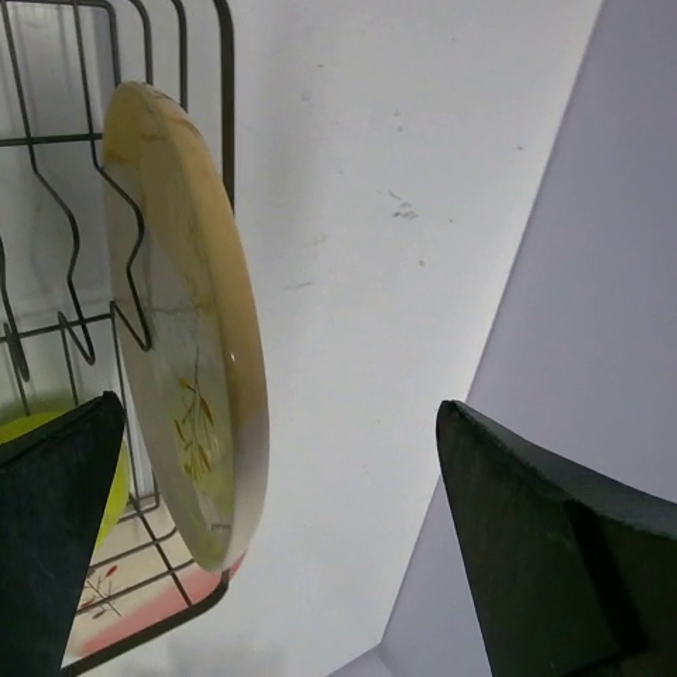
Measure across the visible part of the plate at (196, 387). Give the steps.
True size ≈ 17.8 cm
Edge pixels: (154, 89), (222, 568)
Apparent size = √((222 - 154)² + (568 - 89)²) = 484 px
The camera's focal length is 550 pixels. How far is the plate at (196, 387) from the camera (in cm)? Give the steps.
Distance from the camera = focal length × true size / apparent size = 550 × 17.8 / 484 = 20.2 cm
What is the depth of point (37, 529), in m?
0.102
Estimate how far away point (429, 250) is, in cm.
50.3
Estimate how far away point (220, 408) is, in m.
0.182
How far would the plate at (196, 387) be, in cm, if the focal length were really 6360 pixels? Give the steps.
Distance from the camera = focal length × true size / apparent size = 6360 × 17.8 / 484 = 233.9 cm
